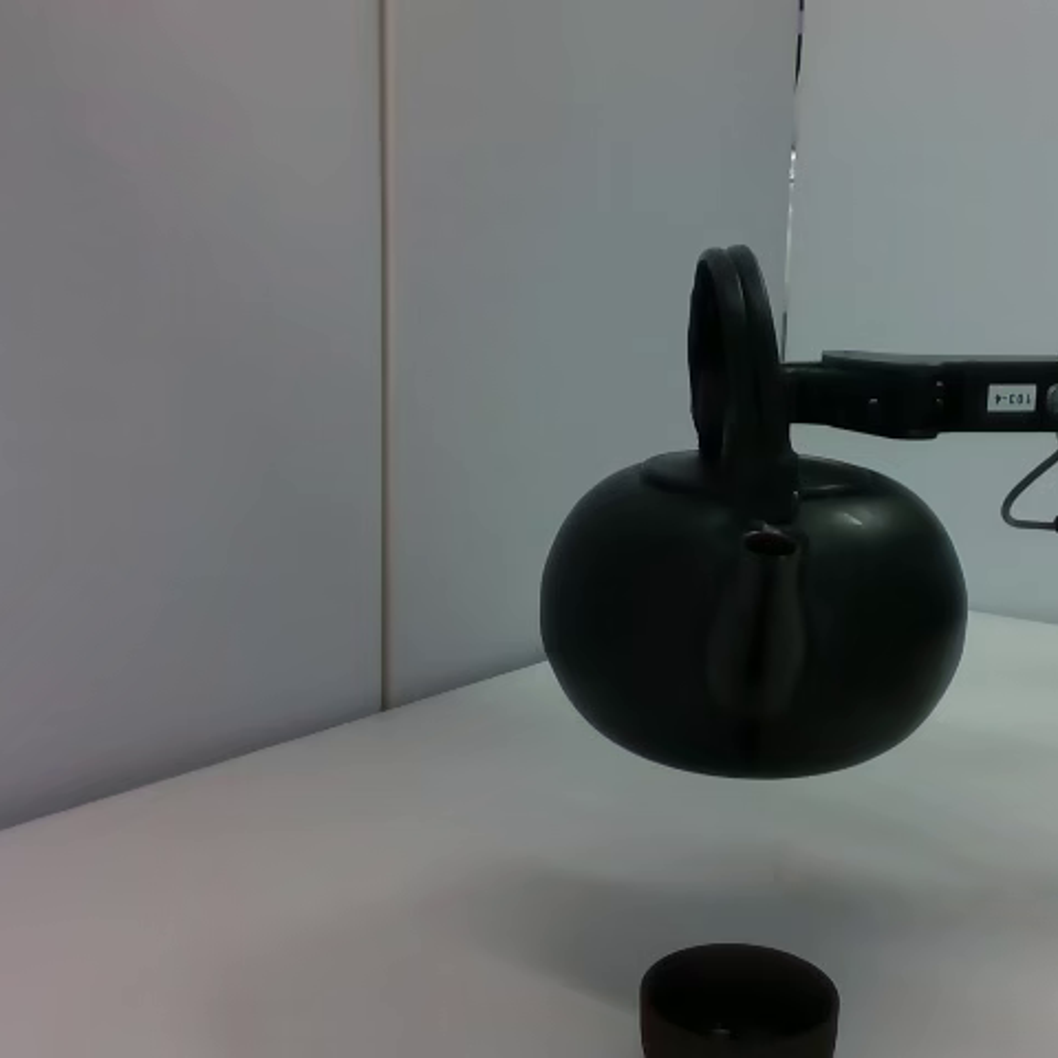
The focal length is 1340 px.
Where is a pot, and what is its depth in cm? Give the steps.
Position in the image: (741, 1001)
Opposite edges: (640, 1000), (838, 1000)
Size in pixels = 838 − 640 = 198 px
Actual size ≈ 5.0 cm
Depth = focal length × actual size / size in pixels = 1340 × 5.0 / 198 = 33.8 cm
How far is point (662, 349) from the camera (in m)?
0.836
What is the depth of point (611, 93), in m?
0.758
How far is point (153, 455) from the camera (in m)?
0.542
